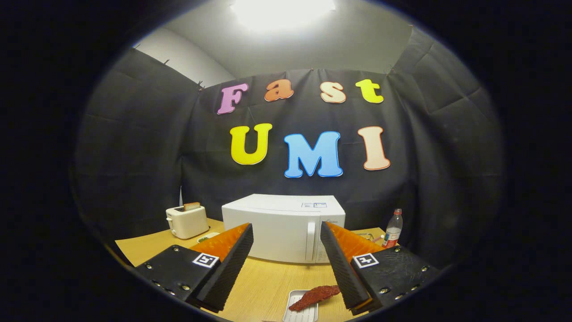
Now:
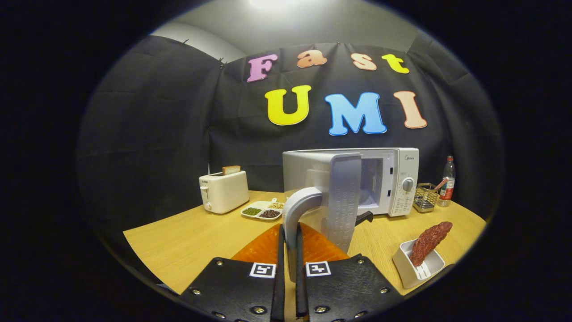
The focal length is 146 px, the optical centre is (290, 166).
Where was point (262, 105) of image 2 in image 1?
[227, 141]
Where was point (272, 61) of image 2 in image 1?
[242, 92]
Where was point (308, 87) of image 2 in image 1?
[269, 126]
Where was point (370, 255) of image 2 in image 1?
[275, 294]
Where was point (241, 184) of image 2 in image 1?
[199, 218]
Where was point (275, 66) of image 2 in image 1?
[245, 98]
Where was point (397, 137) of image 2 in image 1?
[353, 179]
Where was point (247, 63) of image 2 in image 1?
[220, 92]
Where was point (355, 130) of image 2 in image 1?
[310, 173]
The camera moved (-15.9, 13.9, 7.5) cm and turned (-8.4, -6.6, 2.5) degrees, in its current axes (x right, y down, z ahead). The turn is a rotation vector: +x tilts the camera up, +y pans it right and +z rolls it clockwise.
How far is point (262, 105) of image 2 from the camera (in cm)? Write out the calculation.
In image 1: (227, 141)
Lens distortion: too large to triangulate
Depth ≈ 88.7 cm
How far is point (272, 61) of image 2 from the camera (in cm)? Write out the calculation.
In image 1: (242, 92)
Lens distortion: too large to triangulate
Depth ≈ 87.7 cm
